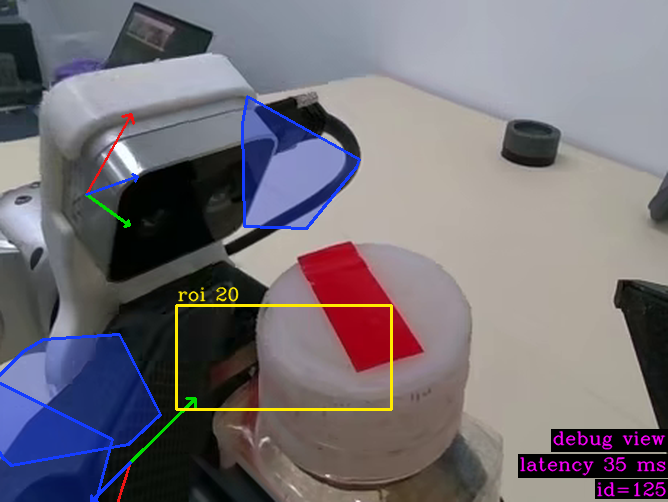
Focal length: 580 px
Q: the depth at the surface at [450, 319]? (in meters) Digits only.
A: 0.100
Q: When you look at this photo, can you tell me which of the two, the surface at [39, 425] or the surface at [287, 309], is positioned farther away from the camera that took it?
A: surface at [287, 309]
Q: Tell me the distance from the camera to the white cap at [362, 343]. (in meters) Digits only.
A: 0.097
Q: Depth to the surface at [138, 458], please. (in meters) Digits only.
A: 0.066
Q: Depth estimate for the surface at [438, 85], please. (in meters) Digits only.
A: 0.835
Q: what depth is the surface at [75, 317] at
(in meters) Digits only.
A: 0.155
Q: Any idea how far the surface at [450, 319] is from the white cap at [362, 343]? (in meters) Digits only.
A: 0.017
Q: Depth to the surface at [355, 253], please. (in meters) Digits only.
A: 0.115
